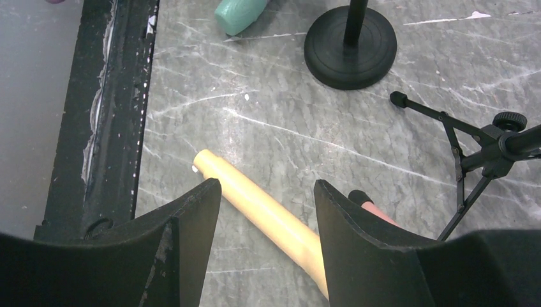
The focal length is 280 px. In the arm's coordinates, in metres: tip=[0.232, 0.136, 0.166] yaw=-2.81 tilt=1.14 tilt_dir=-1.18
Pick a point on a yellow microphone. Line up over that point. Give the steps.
Yellow microphone: at (265, 214)
Going straight down, the gripper lands at: (290, 207)
Offset right in the picture ~ -0.023 m
Offset up in the picture ~ -0.009 m
Picture right, in the arm's axes = (cos(yaw), sin(yaw)) = (cos(-2.81), sin(-2.81)) = (-0.946, -0.326)
Picture up, in the arm's axes = (-sin(yaw), cos(yaw)) = (0.326, -0.946)
Move = offset right * picture right + offset up * picture up = -0.023 * (-0.946, -0.326) + (-0.009) * (0.326, -0.946) = (0.019, 0.016) m
Target = tip + move = (0.232, 0.136) + (0.019, 0.016) = (0.251, 0.152) m
Length of the move = sqrt(0.019**2 + 0.016**2) = 0.025 m
Lined up before moving (within 0.02 m)? 0.025 >= 0.02, so no
